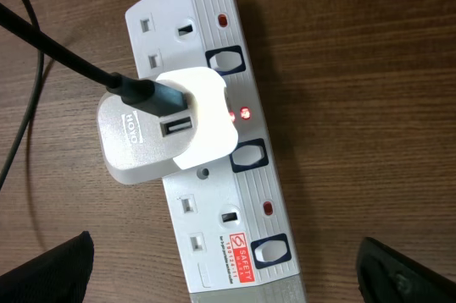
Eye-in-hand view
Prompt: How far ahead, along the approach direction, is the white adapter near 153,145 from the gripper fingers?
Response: Around 1.7 in

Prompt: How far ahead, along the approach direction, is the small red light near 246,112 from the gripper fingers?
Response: Around 3.0 in

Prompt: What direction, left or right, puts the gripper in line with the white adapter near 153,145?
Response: Left

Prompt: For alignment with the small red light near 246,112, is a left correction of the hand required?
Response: No

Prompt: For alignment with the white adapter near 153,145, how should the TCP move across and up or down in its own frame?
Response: Left: 1.3 in; up: 0.8 in

